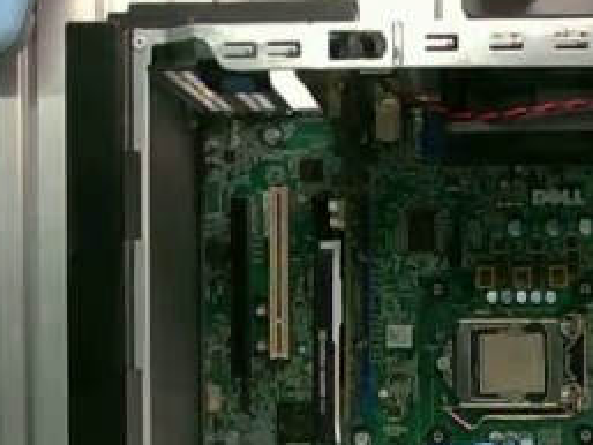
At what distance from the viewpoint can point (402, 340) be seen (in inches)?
17.90

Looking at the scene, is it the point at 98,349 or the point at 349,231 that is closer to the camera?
the point at 98,349

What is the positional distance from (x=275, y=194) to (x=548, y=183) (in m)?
0.137

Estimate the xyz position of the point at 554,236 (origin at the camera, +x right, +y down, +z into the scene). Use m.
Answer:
(0.130, 0.007, 0.448)

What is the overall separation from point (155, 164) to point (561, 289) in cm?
21.5

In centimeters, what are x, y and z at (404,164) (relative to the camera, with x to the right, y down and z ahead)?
(5.6, -2.9, 46.5)

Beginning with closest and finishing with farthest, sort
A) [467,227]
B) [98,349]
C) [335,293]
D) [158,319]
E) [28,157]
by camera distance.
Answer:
[98,349], [158,319], [335,293], [467,227], [28,157]

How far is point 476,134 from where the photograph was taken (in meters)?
0.330

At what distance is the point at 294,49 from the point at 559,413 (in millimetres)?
235

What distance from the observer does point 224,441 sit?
18.37 inches

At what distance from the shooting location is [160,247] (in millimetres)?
357

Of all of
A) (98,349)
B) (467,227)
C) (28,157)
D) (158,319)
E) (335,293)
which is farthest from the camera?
(28,157)

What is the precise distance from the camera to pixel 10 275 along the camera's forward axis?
1.667 ft

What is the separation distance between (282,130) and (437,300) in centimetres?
11.7

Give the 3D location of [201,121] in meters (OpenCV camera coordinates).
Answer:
(-0.046, -0.051, 0.481)

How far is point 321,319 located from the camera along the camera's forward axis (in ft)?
1.293

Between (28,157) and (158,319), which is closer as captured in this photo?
(158,319)

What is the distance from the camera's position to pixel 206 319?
473 mm

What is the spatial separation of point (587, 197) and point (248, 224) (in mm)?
172

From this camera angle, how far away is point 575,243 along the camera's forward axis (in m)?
0.447

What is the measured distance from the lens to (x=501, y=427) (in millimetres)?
446

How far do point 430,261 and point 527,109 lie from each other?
155mm
